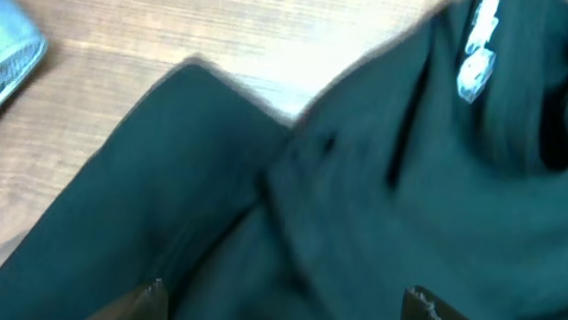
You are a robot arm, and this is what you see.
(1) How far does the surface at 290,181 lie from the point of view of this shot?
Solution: about 204 millimeters
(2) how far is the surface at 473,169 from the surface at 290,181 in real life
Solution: about 102 millimeters
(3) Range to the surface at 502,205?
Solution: about 212 millimeters
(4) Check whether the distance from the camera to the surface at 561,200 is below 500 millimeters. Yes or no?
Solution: yes
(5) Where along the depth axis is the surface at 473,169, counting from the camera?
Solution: about 213 millimeters
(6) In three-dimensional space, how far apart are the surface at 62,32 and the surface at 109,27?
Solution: about 25 millimeters
